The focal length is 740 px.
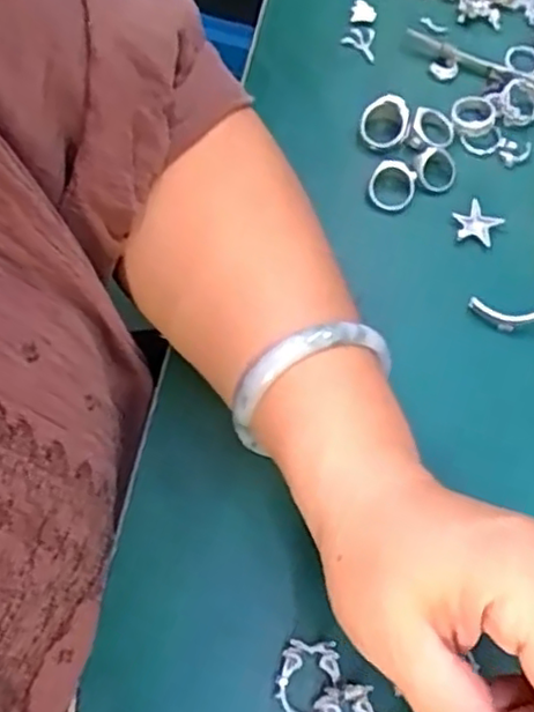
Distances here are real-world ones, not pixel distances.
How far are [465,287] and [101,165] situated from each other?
7.34 inches

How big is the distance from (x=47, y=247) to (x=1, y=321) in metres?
0.03

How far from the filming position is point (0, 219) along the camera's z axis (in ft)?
0.76

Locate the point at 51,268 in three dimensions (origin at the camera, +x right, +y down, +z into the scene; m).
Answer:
(-0.072, -0.029, 0.254)

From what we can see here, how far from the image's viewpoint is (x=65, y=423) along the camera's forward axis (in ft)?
0.82

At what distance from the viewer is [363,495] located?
0.23 m

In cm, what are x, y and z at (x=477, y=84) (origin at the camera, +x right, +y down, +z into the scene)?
(11.5, -14.7, 40.6)

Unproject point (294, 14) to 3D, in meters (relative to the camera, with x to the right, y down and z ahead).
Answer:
(0.016, -0.193, 0.430)

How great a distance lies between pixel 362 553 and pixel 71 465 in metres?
0.10

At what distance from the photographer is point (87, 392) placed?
0.26 metres

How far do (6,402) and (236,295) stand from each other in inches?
3.91

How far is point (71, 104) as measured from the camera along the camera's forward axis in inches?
10.30

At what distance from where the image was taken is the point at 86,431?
0.852 ft

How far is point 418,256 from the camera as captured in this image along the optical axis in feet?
1.22

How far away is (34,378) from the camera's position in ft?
0.78

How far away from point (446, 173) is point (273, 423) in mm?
194

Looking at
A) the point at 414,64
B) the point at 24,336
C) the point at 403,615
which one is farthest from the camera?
the point at 414,64

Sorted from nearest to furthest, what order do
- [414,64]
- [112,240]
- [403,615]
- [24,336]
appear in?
[403,615] → [24,336] → [112,240] → [414,64]

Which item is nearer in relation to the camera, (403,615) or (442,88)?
(403,615)

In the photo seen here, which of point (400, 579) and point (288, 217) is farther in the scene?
point (288, 217)

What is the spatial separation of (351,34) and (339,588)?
316 millimetres

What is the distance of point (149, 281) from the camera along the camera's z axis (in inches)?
12.05

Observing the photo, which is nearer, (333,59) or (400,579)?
(400,579)
